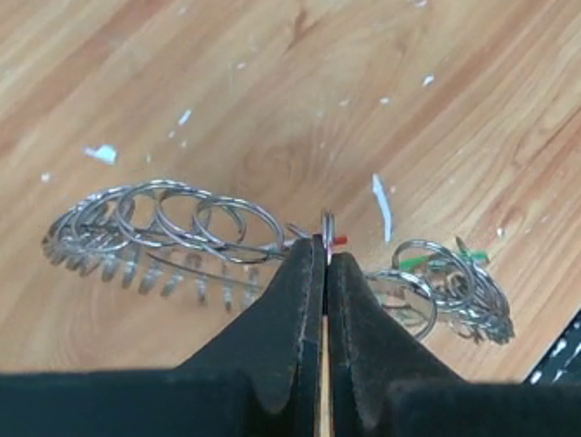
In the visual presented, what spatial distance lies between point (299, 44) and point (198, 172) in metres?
0.083

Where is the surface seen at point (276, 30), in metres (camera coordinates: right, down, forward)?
(-0.007, -0.096, 0.341)

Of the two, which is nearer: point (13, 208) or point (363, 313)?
point (363, 313)

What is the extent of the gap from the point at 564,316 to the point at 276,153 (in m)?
0.168

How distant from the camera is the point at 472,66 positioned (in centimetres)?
35.0

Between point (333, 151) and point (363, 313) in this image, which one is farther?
point (333, 151)

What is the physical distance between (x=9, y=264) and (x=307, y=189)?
142mm

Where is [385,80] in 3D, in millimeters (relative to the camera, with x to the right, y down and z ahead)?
(49, -71, 344)

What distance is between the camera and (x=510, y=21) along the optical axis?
0.355 m

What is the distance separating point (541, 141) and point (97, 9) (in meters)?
0.237

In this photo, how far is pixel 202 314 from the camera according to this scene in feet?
1.061

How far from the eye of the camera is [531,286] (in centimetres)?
34.1

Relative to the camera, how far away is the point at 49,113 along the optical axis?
1.067ft

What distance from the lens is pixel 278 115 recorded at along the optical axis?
336mm

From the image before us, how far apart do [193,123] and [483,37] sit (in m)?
0.160

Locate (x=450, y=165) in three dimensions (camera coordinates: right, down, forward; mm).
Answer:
(82, -27, 343)

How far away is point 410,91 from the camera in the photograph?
0.345 m

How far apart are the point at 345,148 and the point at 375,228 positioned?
0.139 ft

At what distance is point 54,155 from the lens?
324 millimetres

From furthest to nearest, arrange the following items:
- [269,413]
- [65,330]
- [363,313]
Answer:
[65,330] → [363,313] → [269,413]

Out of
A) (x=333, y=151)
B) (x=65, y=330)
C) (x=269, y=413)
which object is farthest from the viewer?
(x=333, y=151)

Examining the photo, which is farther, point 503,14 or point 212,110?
point 503,14

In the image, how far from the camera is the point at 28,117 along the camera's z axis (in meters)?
0.324
